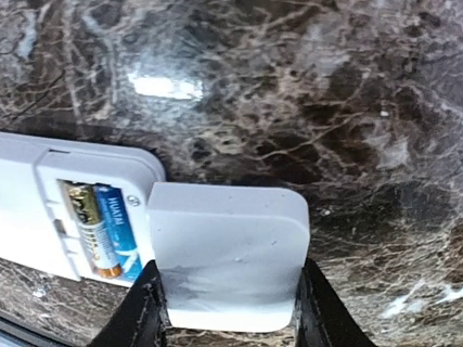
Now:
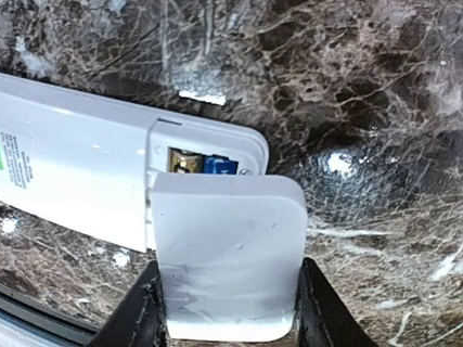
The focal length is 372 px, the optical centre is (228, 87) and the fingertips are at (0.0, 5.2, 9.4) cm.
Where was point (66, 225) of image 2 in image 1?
[5, 257]
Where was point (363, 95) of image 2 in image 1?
[288, 149]
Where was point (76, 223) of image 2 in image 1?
[12, 255]
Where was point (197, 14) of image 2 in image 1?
[100, 62]
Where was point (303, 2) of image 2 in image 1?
[210, 49]
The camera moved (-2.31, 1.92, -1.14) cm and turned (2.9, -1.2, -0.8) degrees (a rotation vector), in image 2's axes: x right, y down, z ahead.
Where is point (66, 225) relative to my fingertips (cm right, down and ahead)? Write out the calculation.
In image 1: (5, 257)
Lens distortion: too large to triangulate
Depth ≈ 12.9 cm
Right of the camera ≈ -6.3 cm
Down from the camera ≈ 5.4 cm
Offset = (right, down, depth) − fingertips = (-6.3, 5.4, 12.9) − (0.0, 5.2, 9.4) = (-6.3, 0.2, 3.5) cm
If I closed now, would that point be between the fingertips? no
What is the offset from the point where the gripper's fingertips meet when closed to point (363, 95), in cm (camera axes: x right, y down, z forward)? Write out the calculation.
In image 1: (288, 149)
Lens distortion: small
Corrected for the turn = (288, 149) rotated by (-2.9, 1.2, 0.8) degrees = (296, 170)
Disparity in y = 170 − 95 = 75 px
Pixels from centre = 170 − 87 = 83 px
Depth = (focal length × move down − pixels from centre × move ahead) / disparity = (372 × 1.92 − 83 × (-1.14)) / 75 = (714.24 − (-94.62)) / 75 = 808.86 / 75 = 10.8 cm
Right of the camera ≈ 4.1 cm
Down from the camera ≈ 0.3 cm
Offset = (right, down, depth) − fingertips = (4.1, 0.3, 10.8) − (0.0, 5.2, 9.4) = (4.1, -4.9, 1.4) cm
If I closed now, would that point be between the fingertips? no
